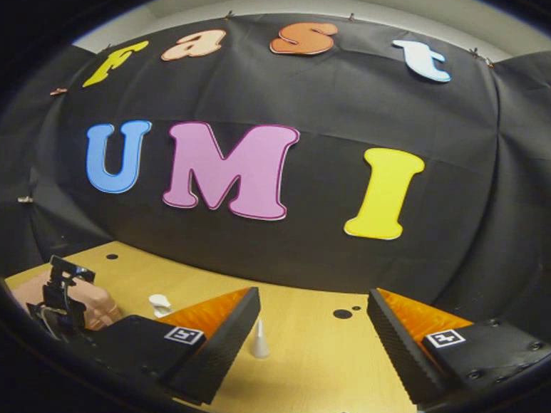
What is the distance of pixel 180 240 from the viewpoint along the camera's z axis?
677mm

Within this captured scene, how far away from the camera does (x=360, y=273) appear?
60.0 cm

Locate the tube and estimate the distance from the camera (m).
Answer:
(260,340), 0.345 m

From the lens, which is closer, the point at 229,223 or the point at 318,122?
the point at 318,122

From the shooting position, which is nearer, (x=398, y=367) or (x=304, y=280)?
(x=398, y=367)

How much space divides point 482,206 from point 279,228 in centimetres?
68.3

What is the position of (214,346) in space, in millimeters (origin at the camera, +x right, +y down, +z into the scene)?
(-30, 67, 70)

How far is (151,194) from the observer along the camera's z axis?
0.63 m

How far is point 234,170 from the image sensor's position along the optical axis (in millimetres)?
564

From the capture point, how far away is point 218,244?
0.65m

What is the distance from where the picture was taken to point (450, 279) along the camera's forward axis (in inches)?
21.44

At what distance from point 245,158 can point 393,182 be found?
39.4 cm

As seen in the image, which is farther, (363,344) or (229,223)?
(229,223)

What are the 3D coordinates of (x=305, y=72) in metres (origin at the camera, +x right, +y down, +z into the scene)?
(0.058, -0.409, 0.461)

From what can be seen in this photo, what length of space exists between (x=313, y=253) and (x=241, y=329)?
20.66 inches

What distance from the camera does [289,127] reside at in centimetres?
51.1

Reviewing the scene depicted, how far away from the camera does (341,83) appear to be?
0.45 m

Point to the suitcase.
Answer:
(83,300)

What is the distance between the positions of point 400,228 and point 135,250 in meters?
1.06
